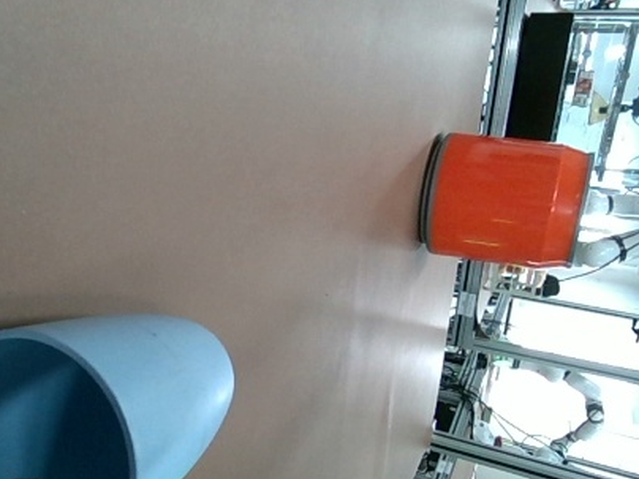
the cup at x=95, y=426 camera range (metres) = 0.233
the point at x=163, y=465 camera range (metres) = 0.187
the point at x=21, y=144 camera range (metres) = 0.205
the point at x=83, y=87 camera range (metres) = 0.230
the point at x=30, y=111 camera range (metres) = 0.207
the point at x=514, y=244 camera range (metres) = 0.837
